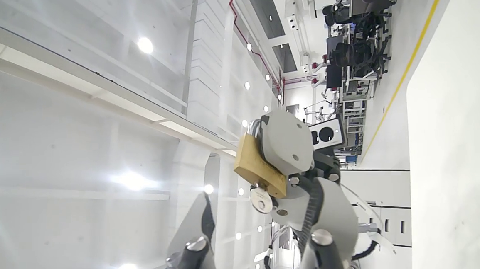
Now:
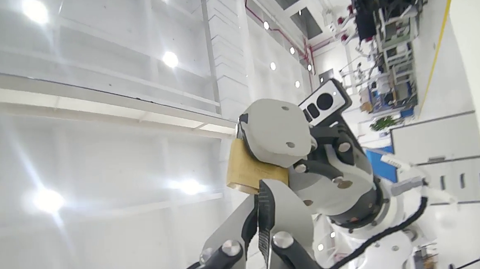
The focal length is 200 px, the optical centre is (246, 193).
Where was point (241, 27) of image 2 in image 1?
[225, 39]
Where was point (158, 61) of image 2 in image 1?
[131, 43]
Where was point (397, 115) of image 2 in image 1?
[343, 159]
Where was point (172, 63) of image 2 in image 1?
[146, 50]
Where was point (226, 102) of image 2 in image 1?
[194, 105]
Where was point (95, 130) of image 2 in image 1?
[38, 94]
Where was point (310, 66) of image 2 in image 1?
[280, 96]
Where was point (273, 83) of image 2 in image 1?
[244, 100]
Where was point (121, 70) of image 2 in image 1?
[88, 39]
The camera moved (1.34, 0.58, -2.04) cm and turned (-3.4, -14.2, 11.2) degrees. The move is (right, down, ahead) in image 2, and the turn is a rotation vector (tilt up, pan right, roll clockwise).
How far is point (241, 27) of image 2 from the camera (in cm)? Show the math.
Same point in image 1: (225, 39)
Lens distortion: too large to triangulate
Depth by eye ≈ 445.0 cm
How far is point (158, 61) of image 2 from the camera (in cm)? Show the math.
Same point in image 1: (131, 43)
Lens distortion: too large to triangulate
Depth by eye ≈ 347.3 cm
